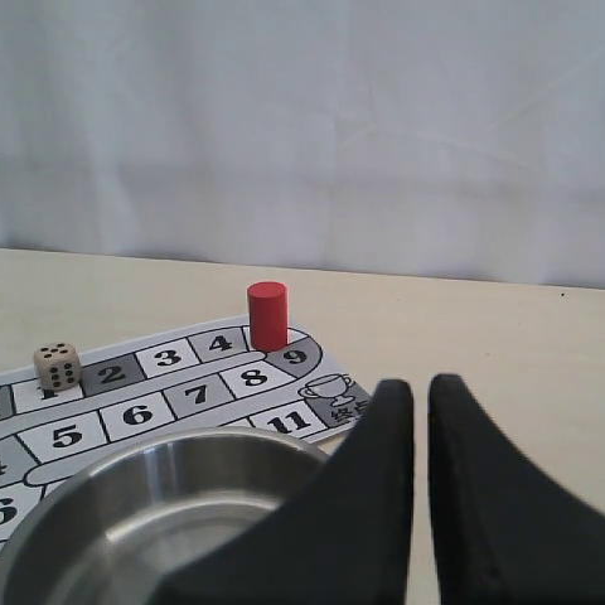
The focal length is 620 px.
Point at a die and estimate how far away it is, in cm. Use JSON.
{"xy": [57, 366], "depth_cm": 48.4}
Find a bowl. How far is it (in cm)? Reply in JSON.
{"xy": [184, 437], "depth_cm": 38.5}
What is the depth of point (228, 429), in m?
0.395
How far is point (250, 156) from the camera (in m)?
0.681
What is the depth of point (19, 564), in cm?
29.6
